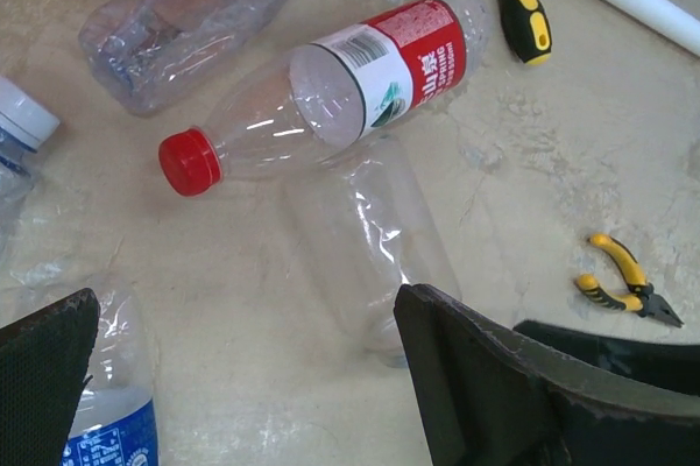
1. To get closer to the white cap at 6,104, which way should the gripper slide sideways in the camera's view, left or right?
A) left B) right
A
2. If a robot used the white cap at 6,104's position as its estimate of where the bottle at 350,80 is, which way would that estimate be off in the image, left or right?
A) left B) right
A
